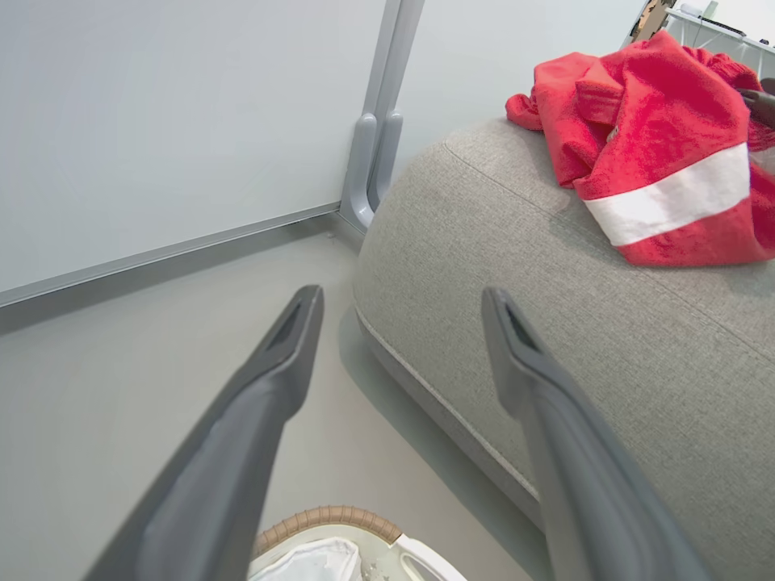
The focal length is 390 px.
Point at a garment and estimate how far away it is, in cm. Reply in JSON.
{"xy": [668, 162], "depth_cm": 26.1}
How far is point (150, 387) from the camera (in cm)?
44.1
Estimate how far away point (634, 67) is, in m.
0.288
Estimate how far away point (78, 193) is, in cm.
39.6
